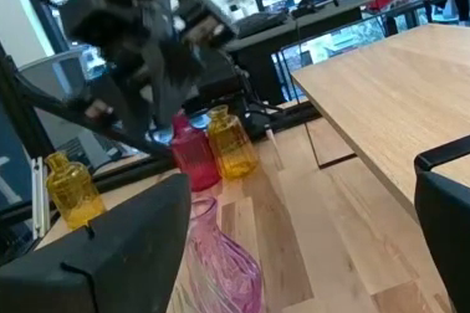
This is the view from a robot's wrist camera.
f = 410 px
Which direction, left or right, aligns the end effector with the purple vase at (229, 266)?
Left

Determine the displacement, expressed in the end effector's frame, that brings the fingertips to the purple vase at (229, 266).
Left by 4.9 cm, down by 20.9 cm, forward by 21.3 cm

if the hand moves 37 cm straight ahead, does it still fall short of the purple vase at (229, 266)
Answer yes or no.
No

